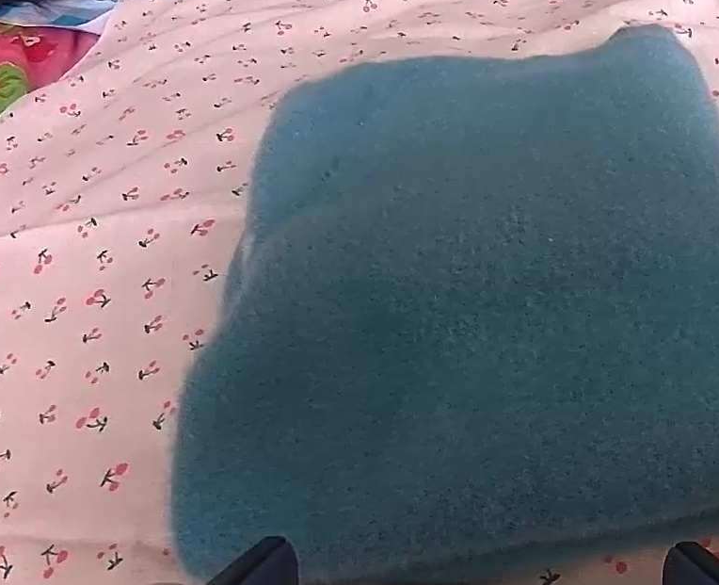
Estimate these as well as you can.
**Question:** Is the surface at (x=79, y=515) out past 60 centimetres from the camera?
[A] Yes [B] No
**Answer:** B

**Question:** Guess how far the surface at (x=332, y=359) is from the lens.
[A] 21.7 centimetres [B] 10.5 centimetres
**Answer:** A

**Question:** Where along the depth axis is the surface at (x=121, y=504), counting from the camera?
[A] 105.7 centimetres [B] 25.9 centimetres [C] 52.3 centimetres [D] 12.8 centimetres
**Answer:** B

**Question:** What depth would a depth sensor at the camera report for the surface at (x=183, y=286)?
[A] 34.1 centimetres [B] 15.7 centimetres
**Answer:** A

